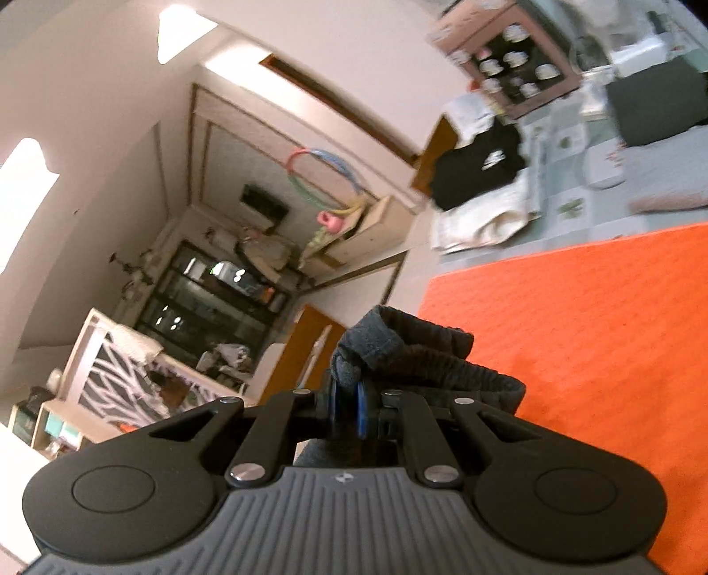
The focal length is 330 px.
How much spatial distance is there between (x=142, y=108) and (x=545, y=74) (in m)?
2.674

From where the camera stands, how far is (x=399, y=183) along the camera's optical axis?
9.462 feet

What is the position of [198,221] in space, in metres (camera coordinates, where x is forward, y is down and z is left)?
(5.025, -1.271, 2.502)

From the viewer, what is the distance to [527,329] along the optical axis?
1.469 feet

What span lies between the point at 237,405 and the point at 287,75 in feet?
10.536

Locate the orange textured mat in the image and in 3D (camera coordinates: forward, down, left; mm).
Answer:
(598, 354), at (322, 72, -315)

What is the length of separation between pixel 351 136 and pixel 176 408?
269.2 cm

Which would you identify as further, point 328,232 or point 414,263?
point 328,232

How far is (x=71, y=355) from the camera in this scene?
1797 millimetres

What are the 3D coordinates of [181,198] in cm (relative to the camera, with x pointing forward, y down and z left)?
(460.2, -157.0, 263.2)

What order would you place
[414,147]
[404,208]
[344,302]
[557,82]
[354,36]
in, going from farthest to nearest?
[344,302]
[404,208]
[414,147]
[354,36]
[557,82]

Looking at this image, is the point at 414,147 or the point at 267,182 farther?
the point at 267,182

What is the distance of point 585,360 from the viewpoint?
33.4cm

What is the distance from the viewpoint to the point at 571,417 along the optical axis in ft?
1.028

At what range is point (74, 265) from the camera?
254.1cm

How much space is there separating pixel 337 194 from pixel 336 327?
2490 mm

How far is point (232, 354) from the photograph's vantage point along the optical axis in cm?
347.8

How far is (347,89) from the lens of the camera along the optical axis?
116.5cm
